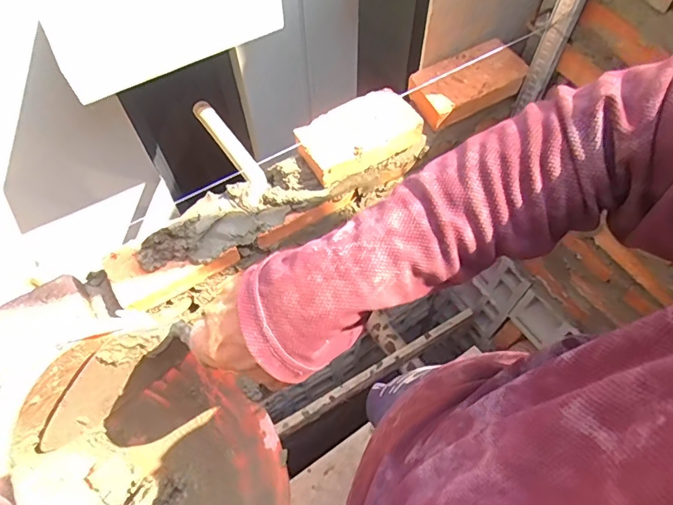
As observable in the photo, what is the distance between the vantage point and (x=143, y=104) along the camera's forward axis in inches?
81.09

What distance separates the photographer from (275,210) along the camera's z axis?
76.8cm

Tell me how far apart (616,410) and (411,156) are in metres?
0.673

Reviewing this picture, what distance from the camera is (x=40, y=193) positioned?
72.55 inches

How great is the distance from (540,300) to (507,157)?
3.231ft

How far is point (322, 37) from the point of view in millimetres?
1914

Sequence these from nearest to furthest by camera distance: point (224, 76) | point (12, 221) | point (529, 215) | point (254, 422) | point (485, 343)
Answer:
point (529, 215) → point (254, 422) → point (485, 343) → point (12, 221) → point (224, 76)

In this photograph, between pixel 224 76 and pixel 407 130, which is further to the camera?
pixel 224 76

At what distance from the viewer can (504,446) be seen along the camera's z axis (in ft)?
0.788

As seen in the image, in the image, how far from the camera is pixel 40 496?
0.430 meters

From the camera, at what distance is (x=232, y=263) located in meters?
0.782

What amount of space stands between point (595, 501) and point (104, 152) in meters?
2.099

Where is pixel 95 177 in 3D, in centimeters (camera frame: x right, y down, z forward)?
(-97.8, -30.4, 197.0)

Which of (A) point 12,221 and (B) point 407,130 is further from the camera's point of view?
(A) point 12,221

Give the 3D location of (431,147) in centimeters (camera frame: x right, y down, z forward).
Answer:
(16.6, -18.4, 84.6)

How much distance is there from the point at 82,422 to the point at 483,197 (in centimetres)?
40.0

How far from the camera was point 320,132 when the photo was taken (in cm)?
75.7

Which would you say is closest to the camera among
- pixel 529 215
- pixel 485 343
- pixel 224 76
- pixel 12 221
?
pixel 529 215

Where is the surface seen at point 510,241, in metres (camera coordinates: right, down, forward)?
(0.109, -0.007, 0.304)

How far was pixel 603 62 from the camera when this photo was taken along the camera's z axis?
73.0cm

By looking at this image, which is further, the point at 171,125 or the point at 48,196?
the point at 171,125

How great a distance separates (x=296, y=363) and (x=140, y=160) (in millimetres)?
1967

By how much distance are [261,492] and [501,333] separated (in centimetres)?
110.9
